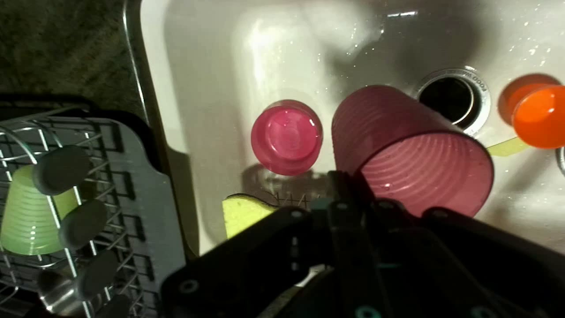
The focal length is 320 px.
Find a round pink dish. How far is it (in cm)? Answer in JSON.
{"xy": [289, 137], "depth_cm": 57.5}
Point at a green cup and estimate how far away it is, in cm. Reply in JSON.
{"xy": [32, 220], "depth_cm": 35.5}
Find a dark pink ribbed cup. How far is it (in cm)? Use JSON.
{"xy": [380, 119], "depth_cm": 16.4}
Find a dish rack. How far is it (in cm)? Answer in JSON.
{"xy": [154, 220], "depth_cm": 41.6}
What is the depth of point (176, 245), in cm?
42.2
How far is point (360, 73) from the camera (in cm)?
50.9
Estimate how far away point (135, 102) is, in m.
0.392
